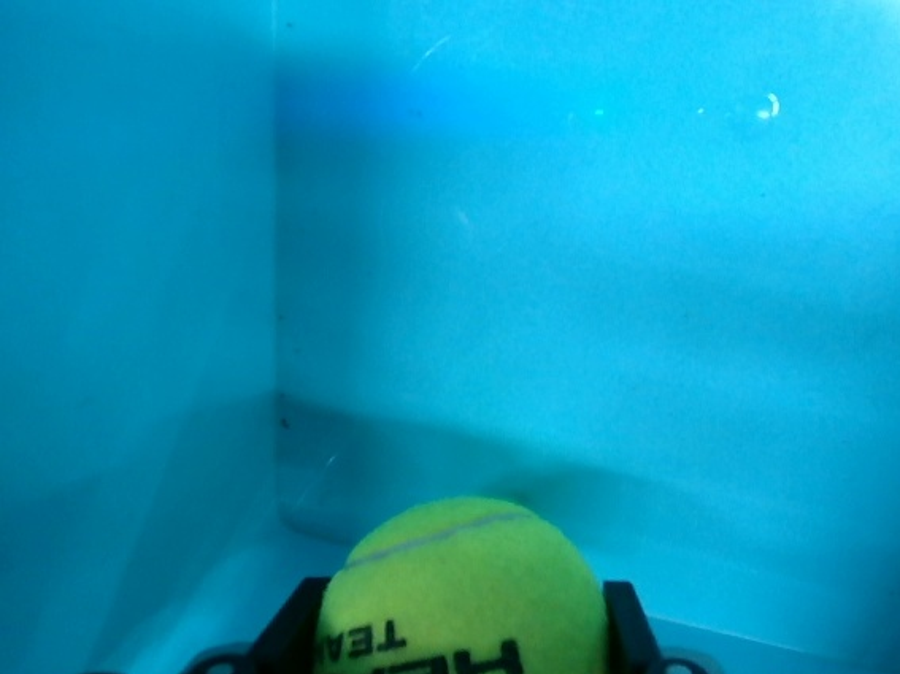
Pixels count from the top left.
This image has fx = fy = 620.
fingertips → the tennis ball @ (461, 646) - 2 inches
